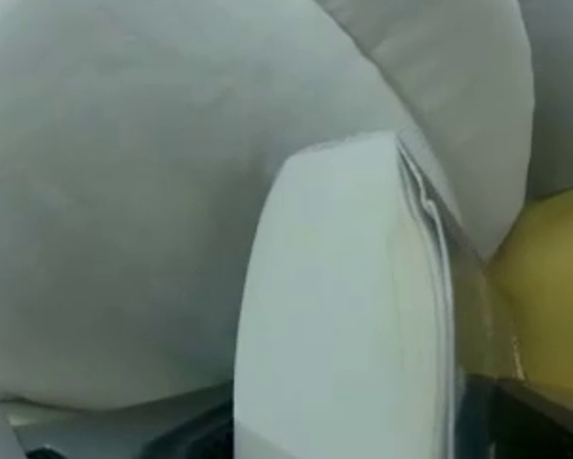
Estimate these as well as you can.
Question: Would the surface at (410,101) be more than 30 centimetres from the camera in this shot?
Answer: No.

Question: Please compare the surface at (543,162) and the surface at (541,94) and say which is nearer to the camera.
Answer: The surface at (541,94).

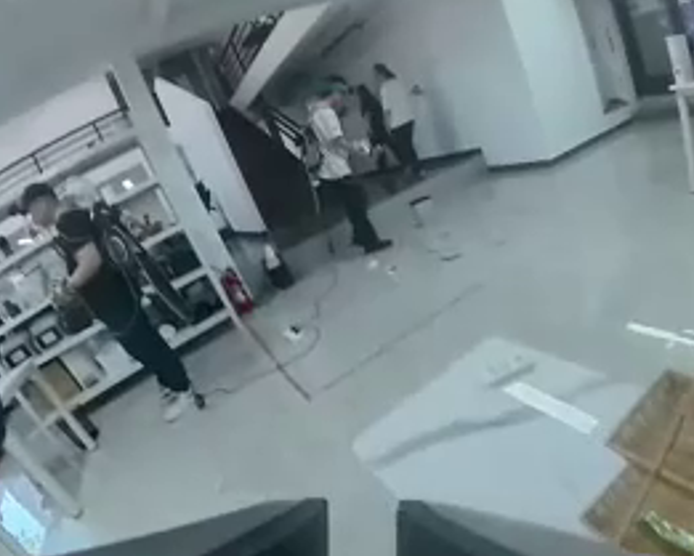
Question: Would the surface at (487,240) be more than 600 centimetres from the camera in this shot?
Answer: No.

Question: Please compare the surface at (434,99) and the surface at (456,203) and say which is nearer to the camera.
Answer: The surface at (456,203).

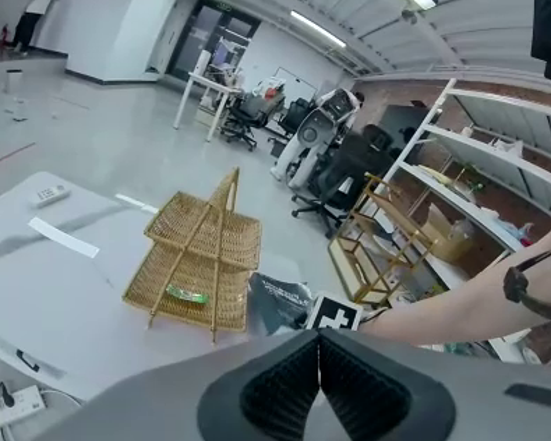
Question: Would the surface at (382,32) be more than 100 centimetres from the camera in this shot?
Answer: Yes.

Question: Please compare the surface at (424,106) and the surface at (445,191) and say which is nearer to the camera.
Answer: The surface at (445,191).

